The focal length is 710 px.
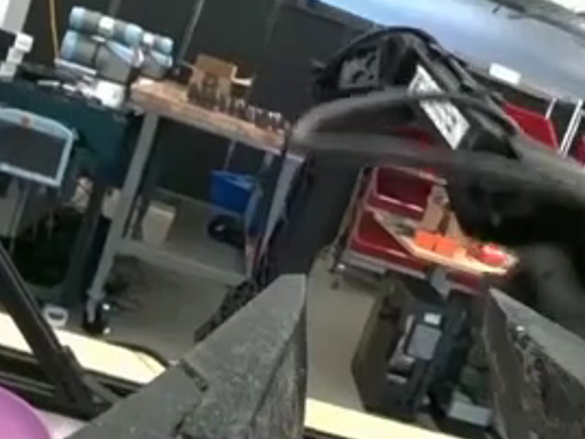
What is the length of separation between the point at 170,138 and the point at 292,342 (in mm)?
2877

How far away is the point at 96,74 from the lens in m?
2.577

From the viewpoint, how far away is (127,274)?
3.316m

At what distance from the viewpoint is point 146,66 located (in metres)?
2.849

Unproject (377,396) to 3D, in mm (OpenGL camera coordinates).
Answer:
(347, -717, -2892)

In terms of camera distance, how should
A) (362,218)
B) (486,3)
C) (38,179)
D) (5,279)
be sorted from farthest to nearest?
(486,3)
(362,218)
(38,179)
(5,279)

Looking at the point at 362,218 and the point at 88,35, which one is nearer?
the point at 88,35

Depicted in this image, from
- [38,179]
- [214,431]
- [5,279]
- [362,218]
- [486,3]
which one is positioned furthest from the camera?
[486,3]

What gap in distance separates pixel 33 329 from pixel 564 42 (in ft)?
16.002

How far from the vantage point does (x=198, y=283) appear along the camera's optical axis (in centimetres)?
367.7

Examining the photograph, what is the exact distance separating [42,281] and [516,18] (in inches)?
143.07

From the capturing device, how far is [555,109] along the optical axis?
4490 millimetres

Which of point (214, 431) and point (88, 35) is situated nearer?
point (214, 431)

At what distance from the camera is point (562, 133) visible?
14.632 ft

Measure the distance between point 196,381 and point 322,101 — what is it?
523 mm

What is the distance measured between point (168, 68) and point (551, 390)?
328.2 cm

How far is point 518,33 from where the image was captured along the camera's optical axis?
4.794 metres

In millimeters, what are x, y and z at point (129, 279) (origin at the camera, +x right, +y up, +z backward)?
(-769, -278, -3377)

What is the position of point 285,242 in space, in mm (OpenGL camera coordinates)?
(-5, -20, -652)

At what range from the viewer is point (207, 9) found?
4017 millimetres

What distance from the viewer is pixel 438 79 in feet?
1.492

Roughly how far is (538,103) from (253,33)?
1.967 m
